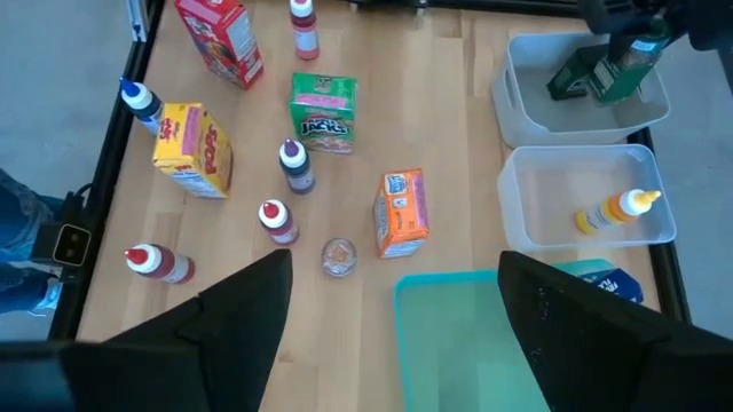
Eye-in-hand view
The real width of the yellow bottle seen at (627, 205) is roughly 1.3 inches.
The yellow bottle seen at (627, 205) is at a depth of 16.2 inches.
